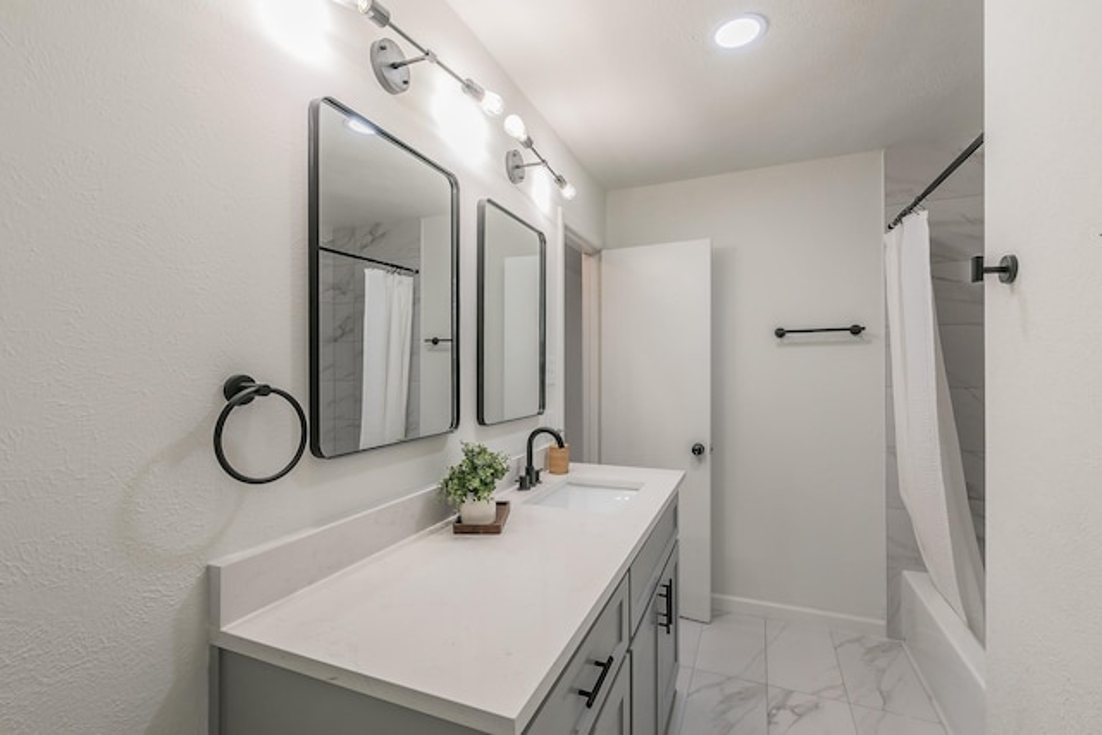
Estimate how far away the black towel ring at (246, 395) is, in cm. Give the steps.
Endpoints: (250, 376), (250, 485)
Real size ≈ 18.7 cm
Size in pixels = 485 − 376 = 109 px
Focal length ≈ 490 px
Distance = focal length × real size ÷ size in pixels = 490 × 18.7 ÷ 109 = 84.1 cm
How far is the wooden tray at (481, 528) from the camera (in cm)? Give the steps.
Endpoints: (456, 517), (508, 517)
Real size ≈ 13.3 cm
Size in pixels = 508 − 456 = 52 px
Distance = focal length × real size ÷ size in pixels = 490 × 13.3 ÷ 52 = 125.3 cm
